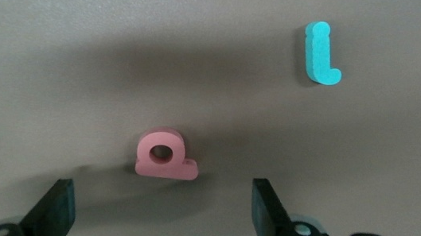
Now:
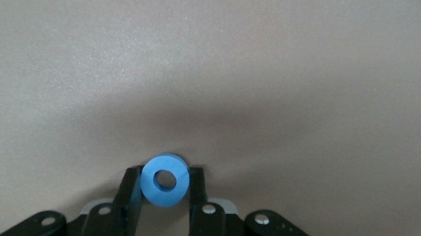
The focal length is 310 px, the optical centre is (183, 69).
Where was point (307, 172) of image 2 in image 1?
out of view
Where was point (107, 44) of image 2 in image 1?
out of view
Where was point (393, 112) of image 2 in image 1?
out of view
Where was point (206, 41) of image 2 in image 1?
out of view
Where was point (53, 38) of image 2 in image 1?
out of view
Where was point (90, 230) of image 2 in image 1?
on the gripper
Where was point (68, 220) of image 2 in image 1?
on the gripper
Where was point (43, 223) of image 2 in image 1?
on the gripper
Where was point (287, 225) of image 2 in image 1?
on the gripper
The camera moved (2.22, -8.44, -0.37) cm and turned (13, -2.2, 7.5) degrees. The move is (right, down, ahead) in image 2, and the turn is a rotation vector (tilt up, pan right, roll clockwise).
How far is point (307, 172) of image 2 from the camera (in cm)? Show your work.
Match in image 1: out of view, so can't triangulate
Depth ~ 16.6 cm
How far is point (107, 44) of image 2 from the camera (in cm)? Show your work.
Match in image 1: out of view, so can't triangulate
Depth ~ 16.4 cm
